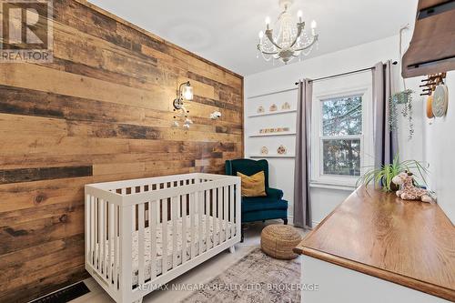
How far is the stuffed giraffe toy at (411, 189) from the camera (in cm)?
152.5
